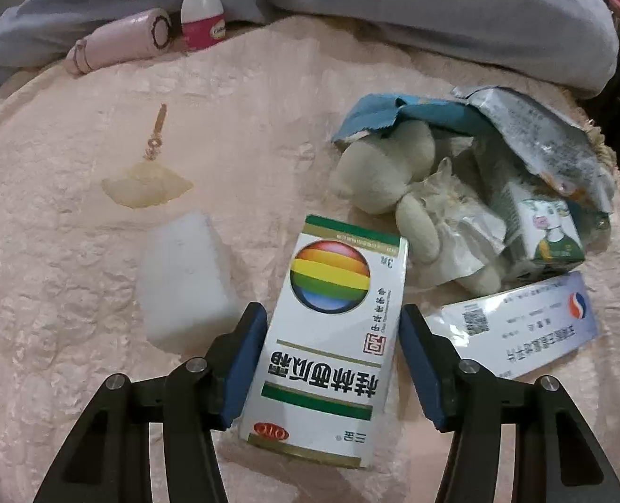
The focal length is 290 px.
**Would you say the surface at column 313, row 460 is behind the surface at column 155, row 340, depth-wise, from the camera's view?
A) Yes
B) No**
B

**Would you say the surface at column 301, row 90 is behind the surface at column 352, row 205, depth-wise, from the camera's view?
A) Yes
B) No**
A

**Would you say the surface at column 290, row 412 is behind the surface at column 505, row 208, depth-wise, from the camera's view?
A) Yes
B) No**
B

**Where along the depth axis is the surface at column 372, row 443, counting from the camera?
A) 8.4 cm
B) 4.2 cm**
A

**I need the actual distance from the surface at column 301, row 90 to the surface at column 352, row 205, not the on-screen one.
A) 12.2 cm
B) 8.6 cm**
A

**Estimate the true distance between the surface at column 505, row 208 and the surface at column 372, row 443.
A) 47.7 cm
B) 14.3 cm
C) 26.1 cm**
B

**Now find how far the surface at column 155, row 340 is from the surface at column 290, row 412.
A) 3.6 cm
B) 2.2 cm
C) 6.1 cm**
C

